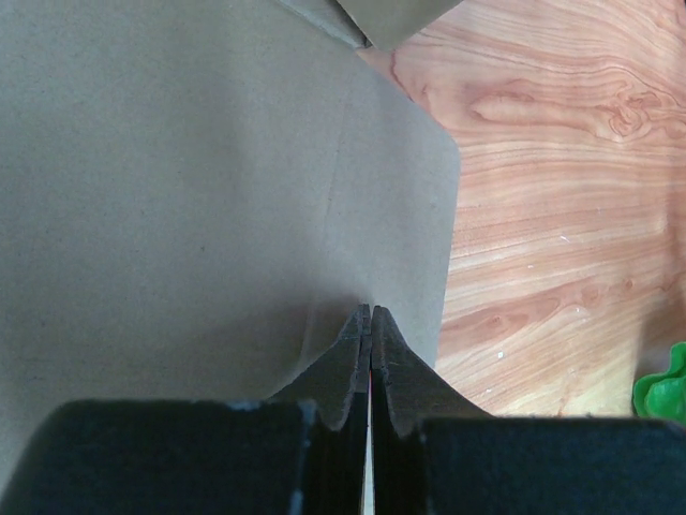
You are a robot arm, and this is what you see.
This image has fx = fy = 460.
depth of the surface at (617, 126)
26.7 centimeters.

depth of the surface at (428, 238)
17.3 centimeters.

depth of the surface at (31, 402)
10.3 centimeters.

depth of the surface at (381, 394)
8.4 centimeters.

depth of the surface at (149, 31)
11.7 centimeters.

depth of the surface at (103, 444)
3.3 centimeters.

